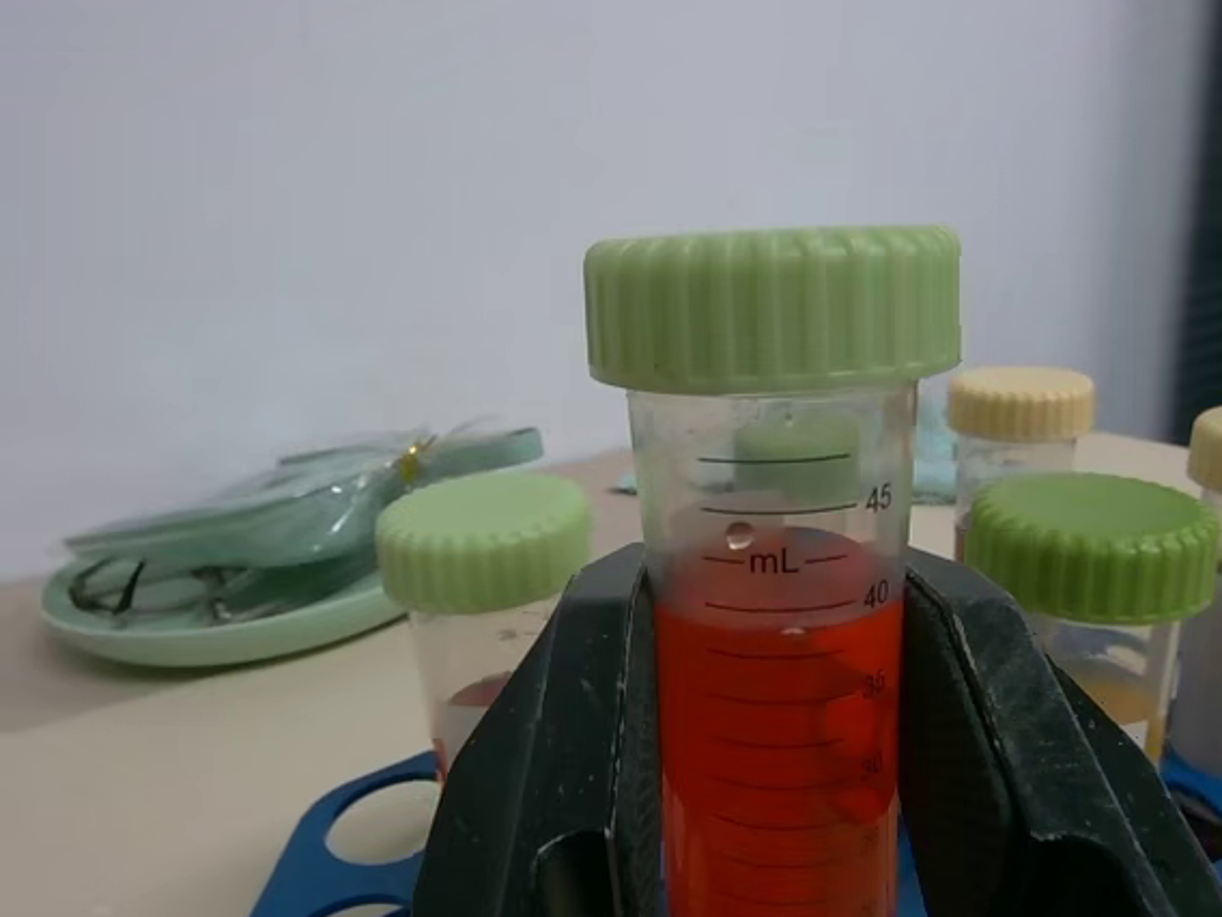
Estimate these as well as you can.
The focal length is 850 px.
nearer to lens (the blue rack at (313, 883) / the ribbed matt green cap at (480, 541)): the ribbed matt green cap
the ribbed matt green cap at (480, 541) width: 35 millimeters
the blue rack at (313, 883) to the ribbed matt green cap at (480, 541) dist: 87 millimeters
